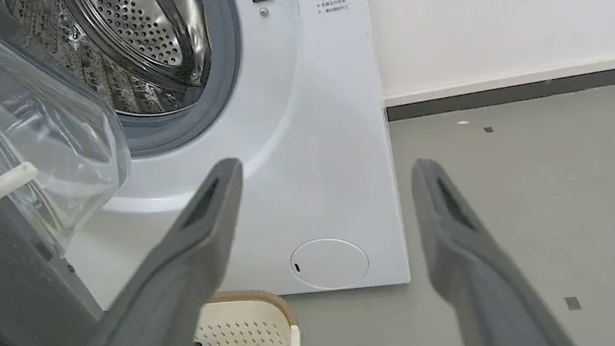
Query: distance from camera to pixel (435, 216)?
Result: Looks like 9.1 cm.
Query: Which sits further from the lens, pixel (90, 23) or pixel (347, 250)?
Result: Pixel (90, 23), it's more distant.
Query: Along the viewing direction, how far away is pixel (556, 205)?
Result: Pixel (556, 205) sits about 72.4 cm away.
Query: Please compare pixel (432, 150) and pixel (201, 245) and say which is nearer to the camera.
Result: Pixel (201, 245), I think.
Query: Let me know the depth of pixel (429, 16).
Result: The camera is 88.7 cm from pixel (429, 16).
